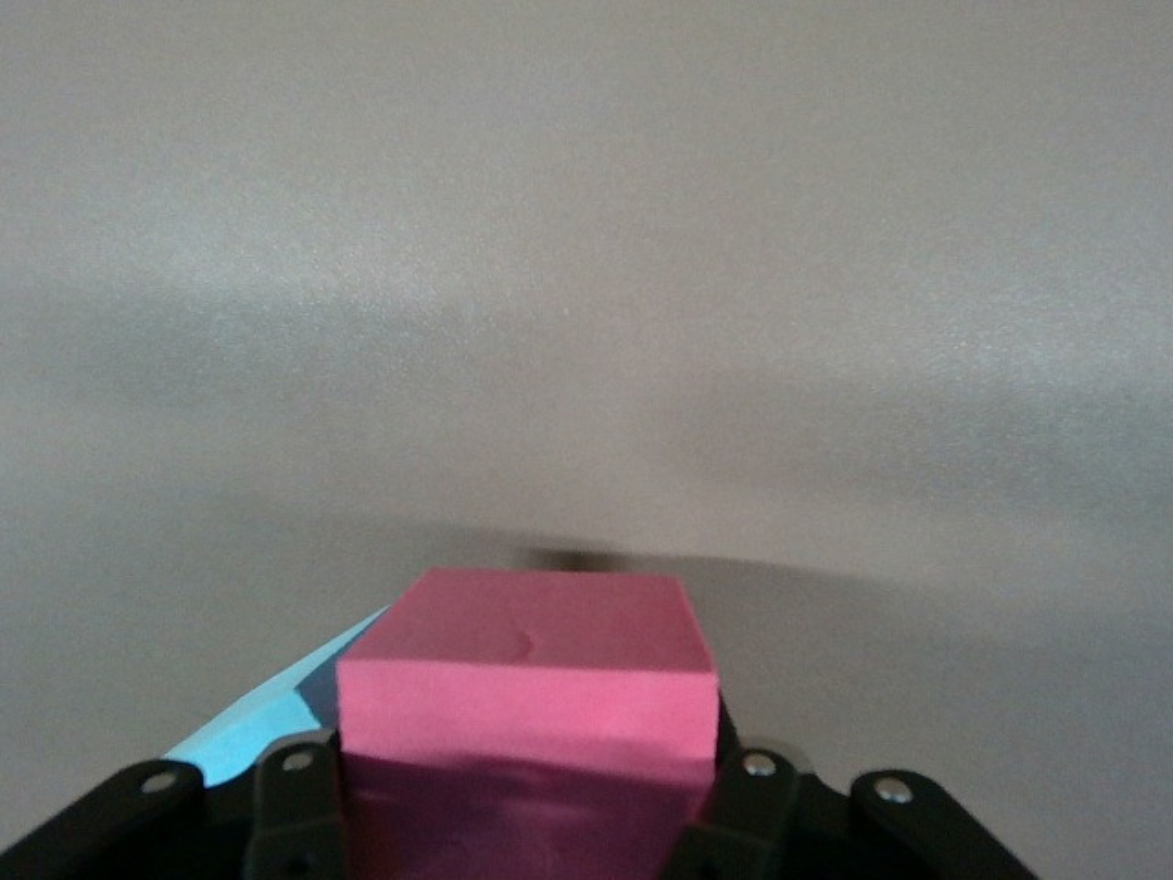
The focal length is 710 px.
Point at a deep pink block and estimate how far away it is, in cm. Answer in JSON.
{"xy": [526, 710], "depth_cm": 11.1}
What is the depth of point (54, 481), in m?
0.22
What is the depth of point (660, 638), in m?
0.13
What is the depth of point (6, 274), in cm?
21.4
